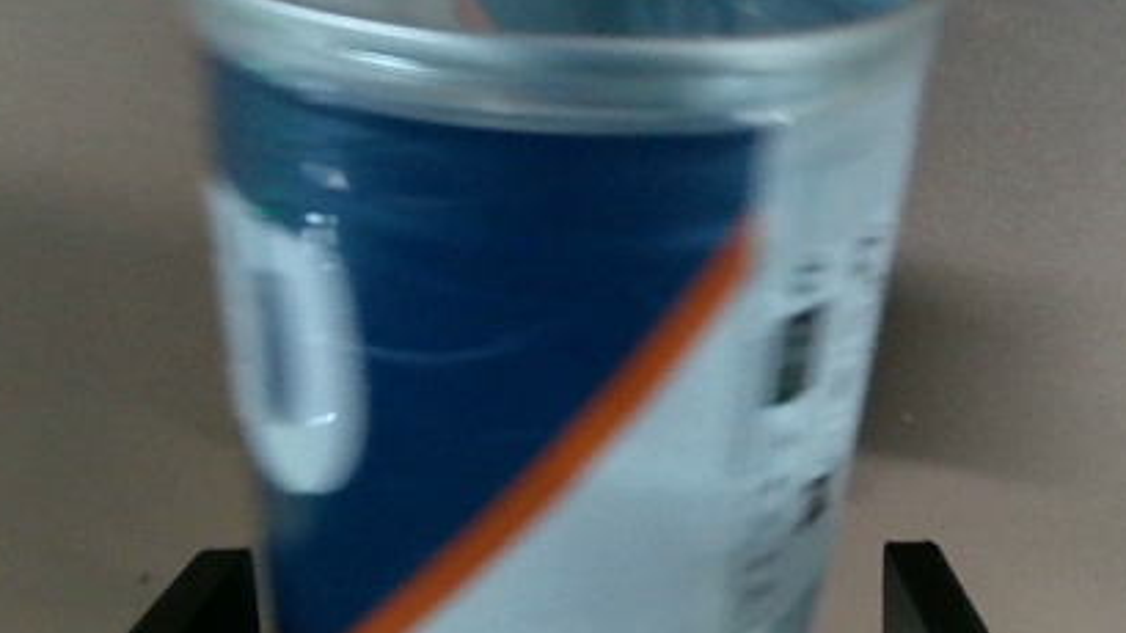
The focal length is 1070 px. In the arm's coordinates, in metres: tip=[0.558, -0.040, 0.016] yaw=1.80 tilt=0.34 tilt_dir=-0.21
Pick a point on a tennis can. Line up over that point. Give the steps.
Tennis can: pixel (565, 127)
Going straight down, the gripper lands at: (598, 464)
Error right in the picture ≈ 0.010 m, after correcting for the viewing angle (in raw pixels, the point is left of the landing spot)
Error up in the picture ≈ 0.087 m
Picture right, in the arm's axes = (cos(yaw), sin(yaw)) = (cos(1.80), sin(1.80)) = (-0.227, 0.974)
Picture up, in the arm's axes = (-sin(yaw), cos(yaw)) = (-0.974, -0.227)
Move = error right · picture right + error up · picture up = 0.010 · (-0.227, 0.974) + 0.087 · (-0.974, -0.227) = (-0.087, -0.010) m
Goal = tip + move = (0.558, -0.040) + (-0.087, -0.010) = (0.471, -0.050) m
Distance to move = √((-0.087)² + (-0.010)²) = 0.088 m
Lined up before moving (within 0.02 m)? 0.088 ≥ 0.02, so no
